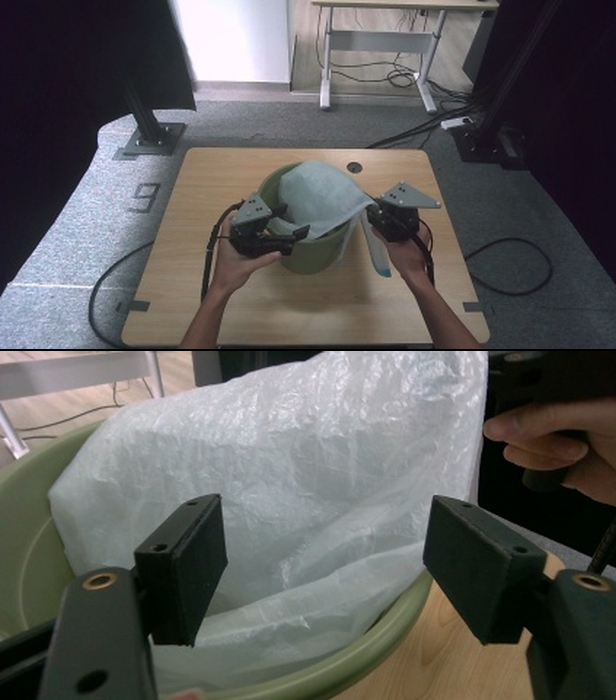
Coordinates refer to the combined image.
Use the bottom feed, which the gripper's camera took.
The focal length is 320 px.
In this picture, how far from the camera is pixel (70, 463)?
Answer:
18.3 cm
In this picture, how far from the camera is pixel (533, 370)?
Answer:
15.6 cm
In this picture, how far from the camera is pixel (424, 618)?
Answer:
35.2 cm
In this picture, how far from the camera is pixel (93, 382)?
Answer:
163.3 cm
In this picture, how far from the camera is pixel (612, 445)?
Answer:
17.7 cm
